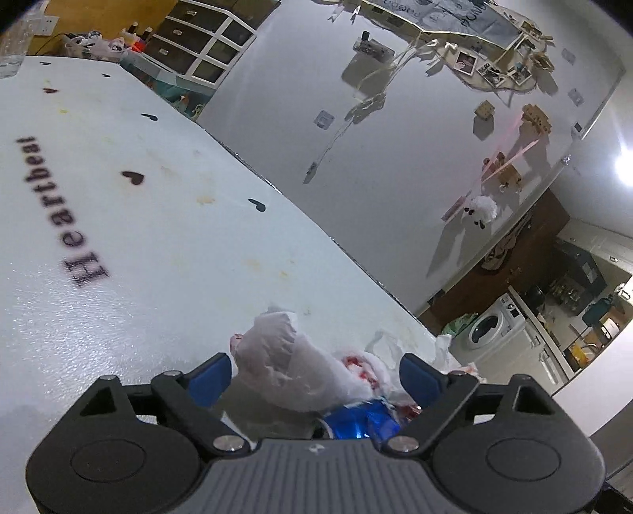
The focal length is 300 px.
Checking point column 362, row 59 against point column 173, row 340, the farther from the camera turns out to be point column 362, row 59.
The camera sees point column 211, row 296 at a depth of 21.4 cm.
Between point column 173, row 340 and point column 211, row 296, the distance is 5.6 cm.
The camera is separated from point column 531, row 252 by 246.7 cm.
